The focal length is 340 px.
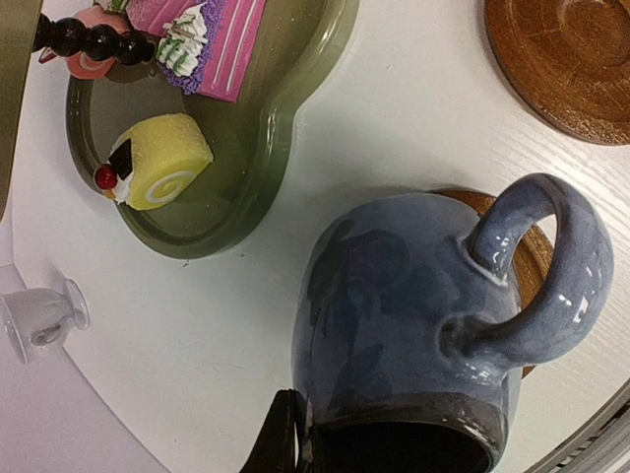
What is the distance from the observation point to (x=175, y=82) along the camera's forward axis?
0.520 ft

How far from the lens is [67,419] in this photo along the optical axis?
0.327m

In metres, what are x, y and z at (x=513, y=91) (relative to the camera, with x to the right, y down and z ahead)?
(0.093, -0.062, 0.121)

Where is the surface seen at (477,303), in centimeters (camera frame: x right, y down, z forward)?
(4.4, 1.8, 7.7)

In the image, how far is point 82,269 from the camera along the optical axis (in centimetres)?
31.4

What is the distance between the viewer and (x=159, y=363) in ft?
0.903

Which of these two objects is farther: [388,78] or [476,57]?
[388,78]

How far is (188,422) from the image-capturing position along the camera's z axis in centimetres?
27.8

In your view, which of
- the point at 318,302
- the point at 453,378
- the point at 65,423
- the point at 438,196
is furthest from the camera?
the point at 65,423

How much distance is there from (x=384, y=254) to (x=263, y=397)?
180 mm

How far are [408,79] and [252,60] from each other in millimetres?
85

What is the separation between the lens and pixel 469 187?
13.9 centimetres

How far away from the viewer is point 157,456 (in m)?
0.341

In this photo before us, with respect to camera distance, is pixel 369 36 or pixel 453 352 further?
pixel 369 36

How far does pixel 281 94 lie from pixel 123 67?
167 millimetres

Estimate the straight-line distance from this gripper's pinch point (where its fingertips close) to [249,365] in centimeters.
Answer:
13.9

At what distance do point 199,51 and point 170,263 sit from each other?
15.3 centimetres

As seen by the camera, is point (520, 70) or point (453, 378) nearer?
point (453, 378)

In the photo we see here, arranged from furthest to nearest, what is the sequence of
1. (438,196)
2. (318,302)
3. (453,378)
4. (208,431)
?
(208,431), (438,196), (318,302), (453,378)

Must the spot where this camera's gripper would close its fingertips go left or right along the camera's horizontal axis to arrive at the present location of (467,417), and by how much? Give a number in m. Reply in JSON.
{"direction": "right", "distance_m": 0.036}

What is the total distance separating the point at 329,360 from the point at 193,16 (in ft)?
0.552

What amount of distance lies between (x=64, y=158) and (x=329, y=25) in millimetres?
318

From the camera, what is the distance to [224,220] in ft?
0.613

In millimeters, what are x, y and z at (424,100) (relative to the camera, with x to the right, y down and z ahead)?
(55, -60, 141)

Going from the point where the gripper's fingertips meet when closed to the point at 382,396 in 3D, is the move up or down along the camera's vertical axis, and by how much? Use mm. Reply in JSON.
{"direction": "up", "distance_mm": 16}

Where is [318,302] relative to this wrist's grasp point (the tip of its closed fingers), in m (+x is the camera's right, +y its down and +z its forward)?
(0.004, -0.032, 0.005)

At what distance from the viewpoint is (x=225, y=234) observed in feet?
0.618
